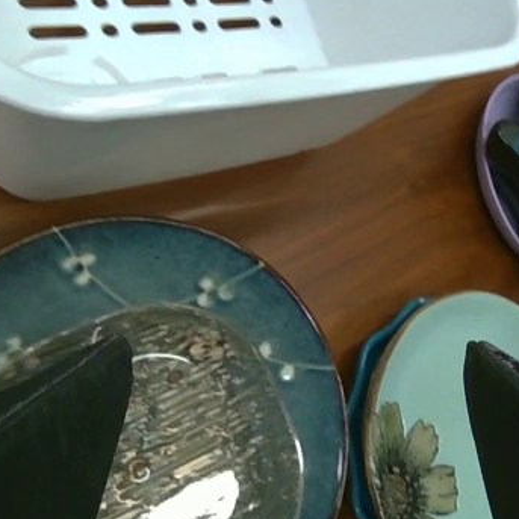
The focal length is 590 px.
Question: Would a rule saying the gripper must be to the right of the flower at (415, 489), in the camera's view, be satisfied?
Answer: no

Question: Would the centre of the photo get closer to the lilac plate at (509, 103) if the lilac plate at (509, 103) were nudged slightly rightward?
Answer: no

